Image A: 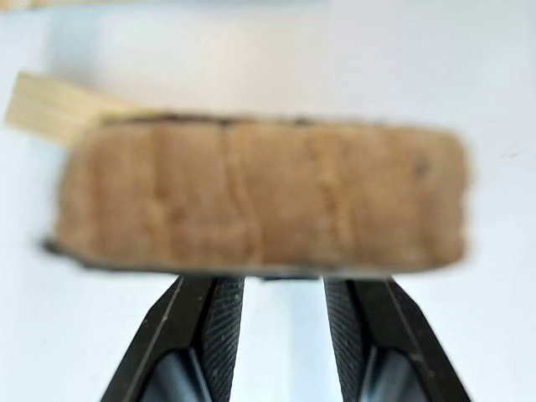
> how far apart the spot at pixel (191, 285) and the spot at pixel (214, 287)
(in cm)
0.6 cm
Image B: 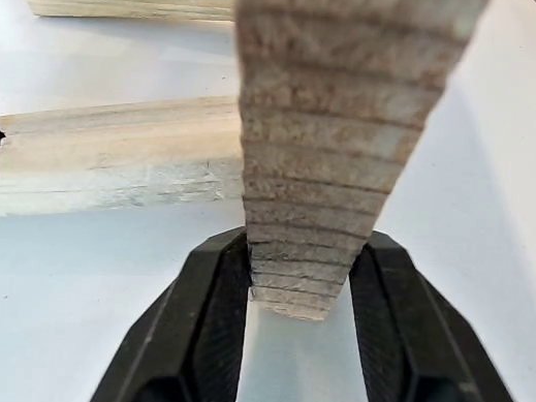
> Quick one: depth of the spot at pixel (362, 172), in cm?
6.1 cm
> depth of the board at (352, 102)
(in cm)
5.5 cm
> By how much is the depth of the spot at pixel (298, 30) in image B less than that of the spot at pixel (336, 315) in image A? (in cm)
2.5 cm
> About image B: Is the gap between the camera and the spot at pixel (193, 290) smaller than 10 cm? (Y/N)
Y
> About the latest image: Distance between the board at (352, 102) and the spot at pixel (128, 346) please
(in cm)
6.2 cm
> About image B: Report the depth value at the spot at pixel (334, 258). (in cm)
7.7 cm
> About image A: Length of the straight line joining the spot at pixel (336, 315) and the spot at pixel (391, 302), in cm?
1.8 cm
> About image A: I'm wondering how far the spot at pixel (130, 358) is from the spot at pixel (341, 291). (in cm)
5.3 cm
